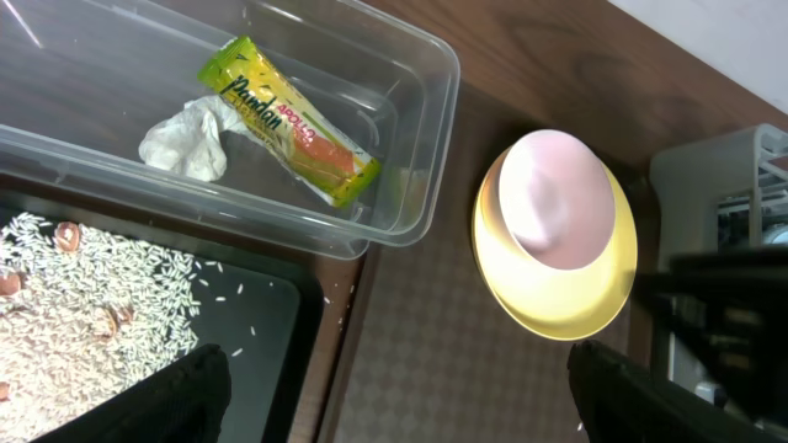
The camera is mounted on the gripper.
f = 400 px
toward the pink bowl at (554,183), the camera-relative depth direction for the white tissue: farther
Sliding the green-and-yellow wrapper over to the black tray at (277,307) would move it in the image in this vertical direction: down.
Moving the green-and-yellow wrapper over to the white tissue requires a horizontal shift in the frame to the left.
The pink bowl at (554,183) reaches the yellow plate at (564,303) after moving, by the camera's directions, 0.7 centimeters to the right, 11.2 centimeters down and 0.7 centimeters back.
the on-screen vertical direction for getting the yellow plate at (564,303) to the white tissue is up
Horizontal move in the image needed to bring the yellow plate at (564,303) to the black tray at (277,307): left.
